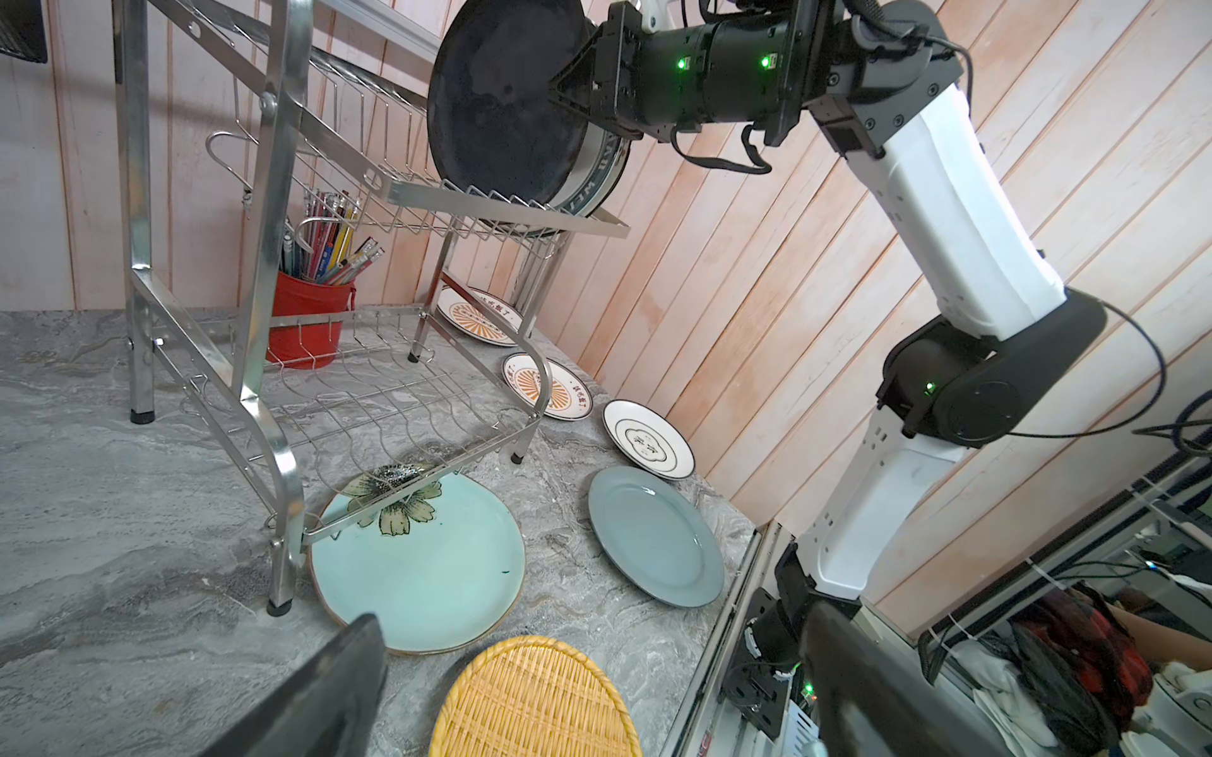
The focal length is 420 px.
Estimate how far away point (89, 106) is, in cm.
40.4
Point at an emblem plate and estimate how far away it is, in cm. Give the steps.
Pixel: (647, 437)
Edges: (607, 404), (689, 475)
Apparent size = √((689 - 607)² + (475 - 404)²) = 108 px
True size ≈ 19.6 cm
Depth = focal length × true size / apparent size = 420 × 19.6 / 108 = 76.2 cm
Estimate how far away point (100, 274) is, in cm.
46.6
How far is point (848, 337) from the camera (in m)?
0.734
